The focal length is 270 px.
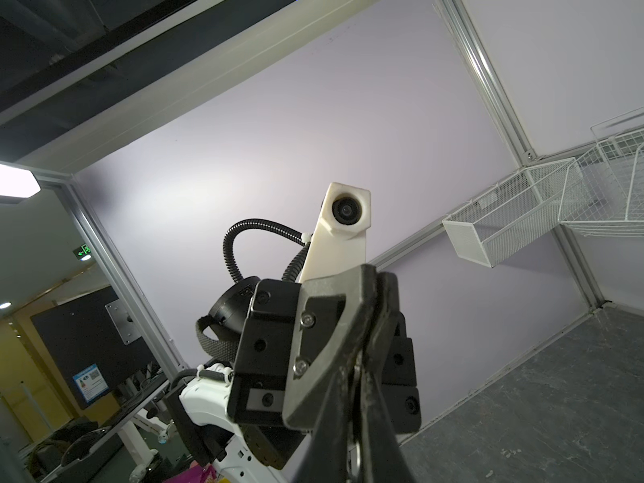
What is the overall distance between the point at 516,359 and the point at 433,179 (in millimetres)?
495

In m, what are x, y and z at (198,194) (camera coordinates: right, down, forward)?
(-0.300, -0.111, 0.705)

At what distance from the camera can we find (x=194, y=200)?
2.318 feet

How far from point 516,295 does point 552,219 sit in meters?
0.247

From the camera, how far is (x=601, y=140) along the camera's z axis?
47.1 cm

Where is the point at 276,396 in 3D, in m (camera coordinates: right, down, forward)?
(-0.022, 0.075, 0.147)

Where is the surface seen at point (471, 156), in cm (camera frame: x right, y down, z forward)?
(40.0, -21.2, 67.8)

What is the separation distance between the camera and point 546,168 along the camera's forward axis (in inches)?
23.71

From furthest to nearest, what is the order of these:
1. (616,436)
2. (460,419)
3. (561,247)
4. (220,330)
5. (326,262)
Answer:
(561,247)
(460,419)
(616,436)
(220,330)
(326,262)

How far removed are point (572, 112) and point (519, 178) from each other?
179mm

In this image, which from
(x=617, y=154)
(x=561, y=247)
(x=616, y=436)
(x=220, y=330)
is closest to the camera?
(x=220, y=330)

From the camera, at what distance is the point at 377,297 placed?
0.302 feet

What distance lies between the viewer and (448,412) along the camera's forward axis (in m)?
0.656

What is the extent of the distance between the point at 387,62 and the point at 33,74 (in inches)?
79.99

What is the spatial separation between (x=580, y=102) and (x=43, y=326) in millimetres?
1223

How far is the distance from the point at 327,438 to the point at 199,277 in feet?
2.361

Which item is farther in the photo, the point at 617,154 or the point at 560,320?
the point at 560,320

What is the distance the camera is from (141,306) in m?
0.716

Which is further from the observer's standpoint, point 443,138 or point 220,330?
point 443,138

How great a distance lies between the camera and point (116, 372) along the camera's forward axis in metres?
0.749

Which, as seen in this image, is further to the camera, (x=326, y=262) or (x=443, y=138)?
(x=443, y=138)

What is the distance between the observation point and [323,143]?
68.7 centimetres

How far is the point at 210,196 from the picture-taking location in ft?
2.312
